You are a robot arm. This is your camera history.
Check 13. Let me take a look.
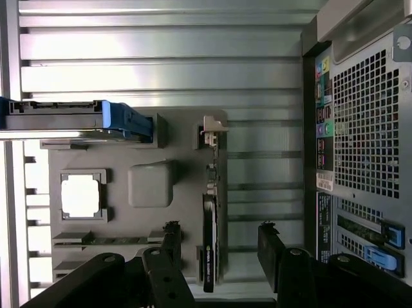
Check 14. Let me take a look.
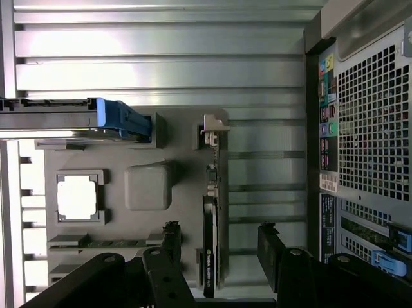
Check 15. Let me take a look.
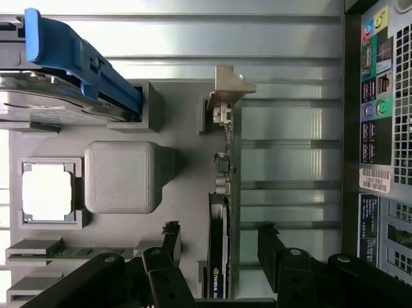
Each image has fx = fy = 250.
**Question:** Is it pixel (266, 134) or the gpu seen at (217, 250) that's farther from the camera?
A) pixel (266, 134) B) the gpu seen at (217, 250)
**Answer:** A

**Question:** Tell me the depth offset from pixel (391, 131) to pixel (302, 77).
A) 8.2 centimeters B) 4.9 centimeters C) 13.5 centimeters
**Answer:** B

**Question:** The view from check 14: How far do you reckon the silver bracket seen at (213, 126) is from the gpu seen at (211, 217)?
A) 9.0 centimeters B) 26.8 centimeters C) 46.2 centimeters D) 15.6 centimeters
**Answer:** A

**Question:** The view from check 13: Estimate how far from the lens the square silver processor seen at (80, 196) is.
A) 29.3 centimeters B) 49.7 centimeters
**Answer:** A

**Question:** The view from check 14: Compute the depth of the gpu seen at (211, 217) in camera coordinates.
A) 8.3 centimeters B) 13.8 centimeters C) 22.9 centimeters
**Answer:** C

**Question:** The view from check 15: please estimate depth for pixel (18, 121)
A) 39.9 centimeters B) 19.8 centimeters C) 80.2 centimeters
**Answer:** B

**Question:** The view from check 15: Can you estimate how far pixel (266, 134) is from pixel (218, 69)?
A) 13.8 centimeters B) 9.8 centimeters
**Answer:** A

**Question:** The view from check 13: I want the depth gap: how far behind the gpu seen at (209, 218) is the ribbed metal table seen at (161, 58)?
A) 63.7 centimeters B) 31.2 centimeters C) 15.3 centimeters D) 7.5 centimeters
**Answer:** D

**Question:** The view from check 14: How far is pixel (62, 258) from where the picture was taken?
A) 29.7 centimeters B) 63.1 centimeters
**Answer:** A

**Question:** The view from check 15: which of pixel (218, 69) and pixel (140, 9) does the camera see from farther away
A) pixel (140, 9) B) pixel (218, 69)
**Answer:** A

